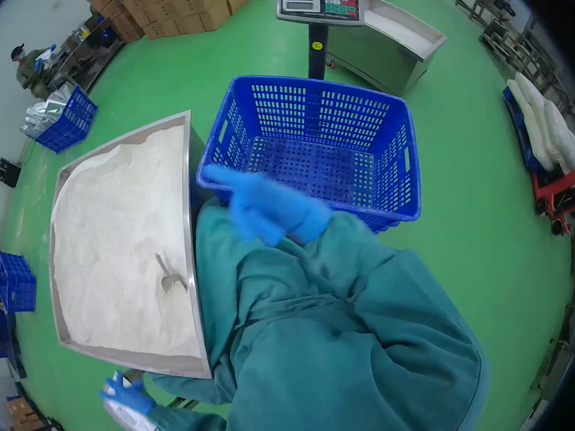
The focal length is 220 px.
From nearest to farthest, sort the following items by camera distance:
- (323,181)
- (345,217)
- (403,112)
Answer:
1. (345,217)
2. (403,112)
3. (323,181)

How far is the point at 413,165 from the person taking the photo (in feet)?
1.810

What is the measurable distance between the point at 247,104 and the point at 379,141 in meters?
0.548

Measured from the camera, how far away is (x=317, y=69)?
0.645 meters

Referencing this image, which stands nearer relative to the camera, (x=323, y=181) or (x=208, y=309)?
(x=208, y=309)

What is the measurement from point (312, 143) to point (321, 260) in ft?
2.530

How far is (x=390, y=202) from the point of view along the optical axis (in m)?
0.709

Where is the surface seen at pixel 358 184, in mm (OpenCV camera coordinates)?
(313, -134, 931)

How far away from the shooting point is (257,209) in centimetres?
28.7

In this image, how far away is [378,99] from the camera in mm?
635

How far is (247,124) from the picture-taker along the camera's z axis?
837 millimetres

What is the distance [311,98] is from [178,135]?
0.501m

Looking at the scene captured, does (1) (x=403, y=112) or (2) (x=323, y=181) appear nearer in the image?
(1) (x=403, y=112)

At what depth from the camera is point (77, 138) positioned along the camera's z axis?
1.331 meters

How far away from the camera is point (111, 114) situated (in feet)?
4.835

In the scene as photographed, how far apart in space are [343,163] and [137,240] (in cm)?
92.9

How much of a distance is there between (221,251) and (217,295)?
0.111 m

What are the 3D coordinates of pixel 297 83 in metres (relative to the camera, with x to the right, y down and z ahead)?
(0.044, -0.438, 0.639)

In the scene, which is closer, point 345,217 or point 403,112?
point 345,217

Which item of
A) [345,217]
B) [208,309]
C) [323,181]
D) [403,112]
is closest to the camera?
[345,217]

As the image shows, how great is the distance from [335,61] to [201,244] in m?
1.579

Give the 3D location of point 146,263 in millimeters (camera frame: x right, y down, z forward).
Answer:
(-540, 188, 715)

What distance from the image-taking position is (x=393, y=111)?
655mm
